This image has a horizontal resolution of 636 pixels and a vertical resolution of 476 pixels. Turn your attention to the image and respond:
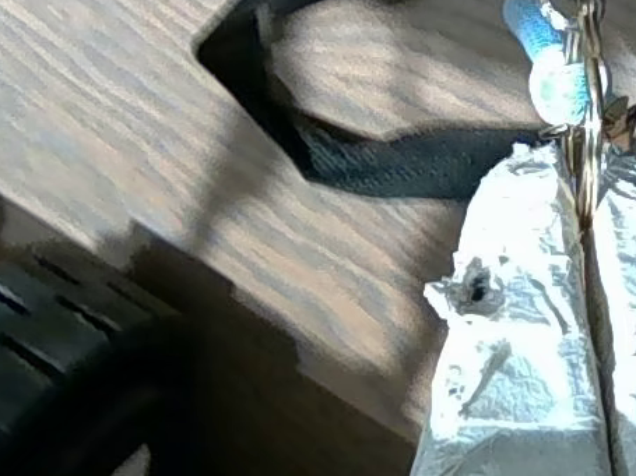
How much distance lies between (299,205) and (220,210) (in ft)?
0.131

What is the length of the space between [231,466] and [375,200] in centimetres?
17.2

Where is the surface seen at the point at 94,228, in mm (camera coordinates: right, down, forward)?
(-96, -4, 425)

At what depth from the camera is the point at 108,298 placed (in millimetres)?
354

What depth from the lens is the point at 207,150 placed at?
37.1cm

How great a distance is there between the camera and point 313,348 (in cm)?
38.2

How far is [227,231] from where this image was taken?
382 millimetres

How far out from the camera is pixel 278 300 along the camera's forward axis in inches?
15.05

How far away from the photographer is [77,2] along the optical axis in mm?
378

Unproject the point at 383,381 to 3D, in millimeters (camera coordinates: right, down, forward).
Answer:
(27, 59, 368)

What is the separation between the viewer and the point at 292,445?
16.24 inches

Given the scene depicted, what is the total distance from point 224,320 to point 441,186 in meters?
0.136

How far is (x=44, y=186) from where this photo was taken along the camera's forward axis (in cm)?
43.3

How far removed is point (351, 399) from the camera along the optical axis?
381 millimetres

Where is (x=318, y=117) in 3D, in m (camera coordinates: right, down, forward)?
(0.001, -0.044, 0.333)
